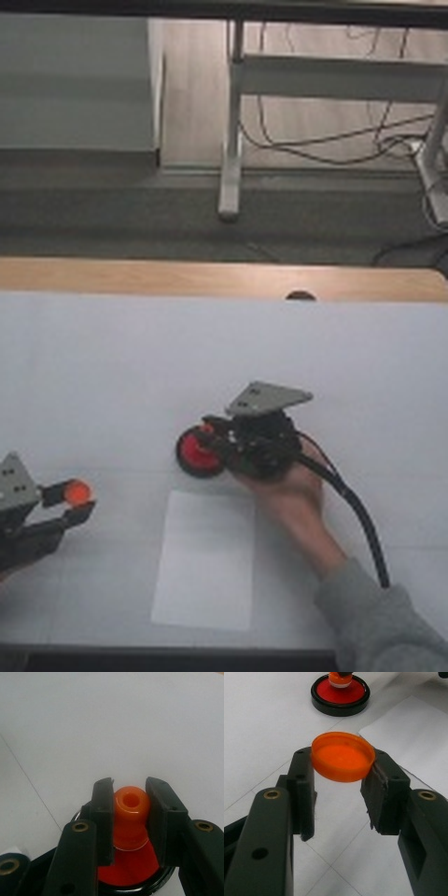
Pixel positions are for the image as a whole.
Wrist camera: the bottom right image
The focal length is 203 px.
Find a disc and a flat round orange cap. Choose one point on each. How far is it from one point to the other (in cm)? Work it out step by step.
Disc: at (340, 694), depth ≈ 23.2 cm
Flat round orange cap: at (343, 757), depth ≈ 10.4 cm
Offset across the image ≈ 9.0 cm
Depth offset = 23.2 - 10.4 = 12.8 cm
Total distance = √(offset across the image² + depth offset²) = √(9.0² + 12.8²) = 15.6 cm
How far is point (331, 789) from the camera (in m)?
0.177
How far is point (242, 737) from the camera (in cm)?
20.9
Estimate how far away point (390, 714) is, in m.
0.230
